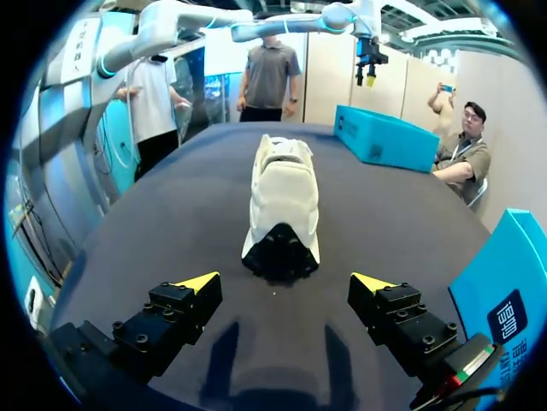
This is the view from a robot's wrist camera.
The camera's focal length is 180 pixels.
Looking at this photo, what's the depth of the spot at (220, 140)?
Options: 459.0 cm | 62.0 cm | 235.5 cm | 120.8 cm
62.0 cm
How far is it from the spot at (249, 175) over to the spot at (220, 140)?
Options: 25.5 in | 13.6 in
13.6 in
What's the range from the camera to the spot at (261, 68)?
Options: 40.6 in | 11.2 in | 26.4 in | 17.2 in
40.6 in
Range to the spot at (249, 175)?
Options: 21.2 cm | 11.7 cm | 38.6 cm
38.6 cm
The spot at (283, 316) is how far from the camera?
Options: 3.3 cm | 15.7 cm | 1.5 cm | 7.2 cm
15.7 cm
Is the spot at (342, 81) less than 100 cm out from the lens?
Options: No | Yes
No
